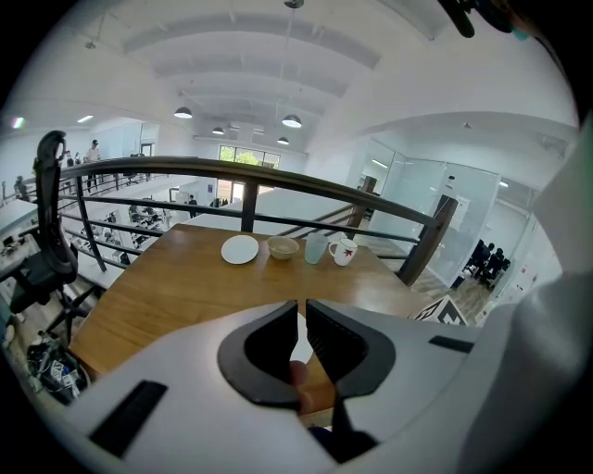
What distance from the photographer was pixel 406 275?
1193mm

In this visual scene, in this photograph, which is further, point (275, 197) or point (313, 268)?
point (275, 197)

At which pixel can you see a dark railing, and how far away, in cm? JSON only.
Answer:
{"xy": [279, 180], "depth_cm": 57.9}

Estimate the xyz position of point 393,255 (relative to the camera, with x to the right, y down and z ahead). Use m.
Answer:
(0.828, 0.174, 1.083)

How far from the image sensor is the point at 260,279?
38.8 centimetres

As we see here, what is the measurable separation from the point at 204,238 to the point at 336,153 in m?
3.816

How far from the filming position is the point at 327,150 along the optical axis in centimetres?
367.5

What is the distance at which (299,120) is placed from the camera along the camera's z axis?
2662mm

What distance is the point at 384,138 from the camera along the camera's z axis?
267.3 cm

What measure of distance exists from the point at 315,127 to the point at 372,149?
7.021 feet

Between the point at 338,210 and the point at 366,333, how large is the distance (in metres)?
2.336

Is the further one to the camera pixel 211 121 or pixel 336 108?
pixel 211 121

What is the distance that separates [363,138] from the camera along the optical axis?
2628 millimetres

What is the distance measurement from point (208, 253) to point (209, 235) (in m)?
0.119

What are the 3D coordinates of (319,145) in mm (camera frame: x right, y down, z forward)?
(646, -2836, 3916)

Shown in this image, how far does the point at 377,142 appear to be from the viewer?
2.797m

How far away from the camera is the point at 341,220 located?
91.39 inches
